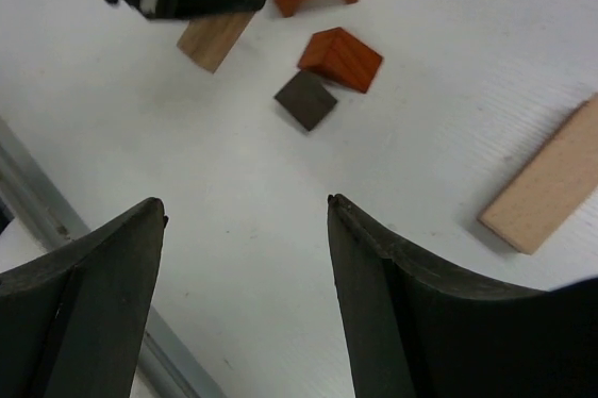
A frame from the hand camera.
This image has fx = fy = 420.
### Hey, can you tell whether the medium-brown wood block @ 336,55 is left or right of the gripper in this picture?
Right.

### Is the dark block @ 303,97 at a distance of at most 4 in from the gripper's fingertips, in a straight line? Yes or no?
No.

